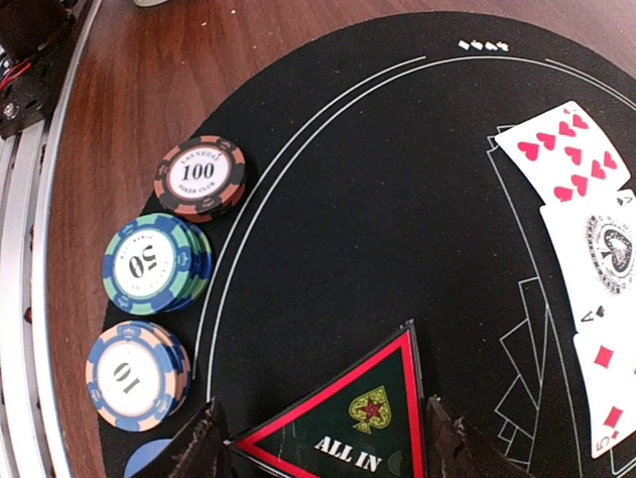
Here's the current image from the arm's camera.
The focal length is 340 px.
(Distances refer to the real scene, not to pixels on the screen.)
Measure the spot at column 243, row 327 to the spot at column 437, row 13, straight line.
231 mm

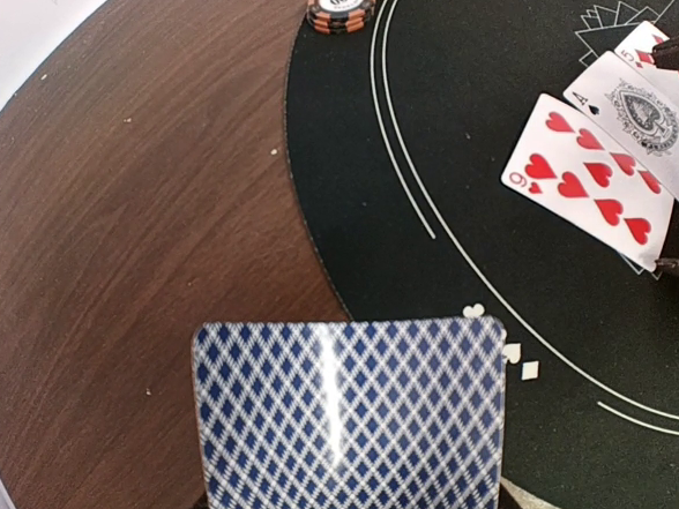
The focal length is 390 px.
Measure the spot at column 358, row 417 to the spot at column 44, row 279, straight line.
223 mm

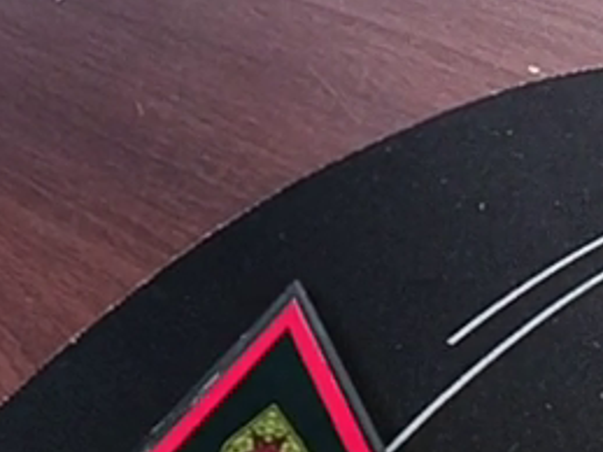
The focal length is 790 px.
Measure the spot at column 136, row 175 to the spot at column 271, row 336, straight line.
51 mm

